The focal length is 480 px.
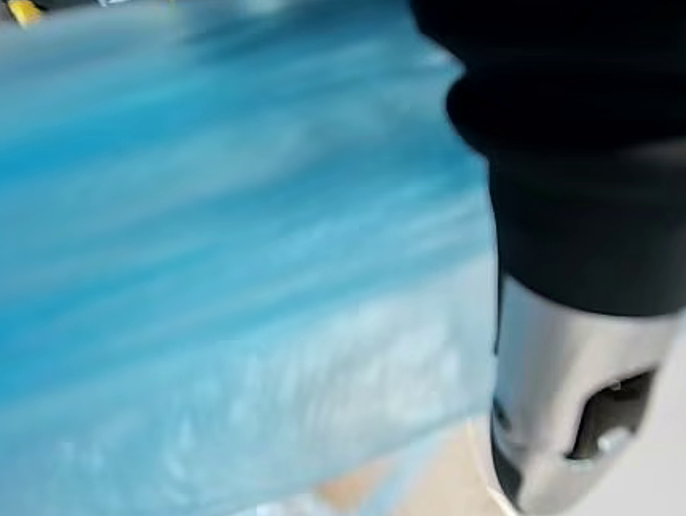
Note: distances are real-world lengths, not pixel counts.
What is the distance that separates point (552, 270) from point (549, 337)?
22mm

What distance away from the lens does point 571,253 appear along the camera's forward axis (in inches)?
4.32

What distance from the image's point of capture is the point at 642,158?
7.5 cm

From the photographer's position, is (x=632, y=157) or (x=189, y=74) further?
(x=189, y=74)

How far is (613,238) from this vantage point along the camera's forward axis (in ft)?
0.34

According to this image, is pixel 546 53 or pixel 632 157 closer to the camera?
pixel 546 53

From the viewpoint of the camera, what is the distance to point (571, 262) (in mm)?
112

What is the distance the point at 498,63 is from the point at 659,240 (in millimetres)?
63

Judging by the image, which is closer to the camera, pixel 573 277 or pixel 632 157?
pixel 632 157

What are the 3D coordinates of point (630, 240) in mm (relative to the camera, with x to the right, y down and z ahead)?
(62, -4, 101)

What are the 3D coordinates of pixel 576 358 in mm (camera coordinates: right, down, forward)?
(63, 27, 129)

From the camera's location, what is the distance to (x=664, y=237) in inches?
3.77

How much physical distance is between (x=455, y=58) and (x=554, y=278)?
0.234 ft

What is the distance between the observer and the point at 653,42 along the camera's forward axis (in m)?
0.05

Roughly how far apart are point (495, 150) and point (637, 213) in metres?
0.04

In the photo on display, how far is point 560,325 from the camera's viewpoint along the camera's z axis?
0.407 feet

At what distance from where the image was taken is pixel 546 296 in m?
0.12

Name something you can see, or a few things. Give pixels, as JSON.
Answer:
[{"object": "bag", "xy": [166, 229]}]
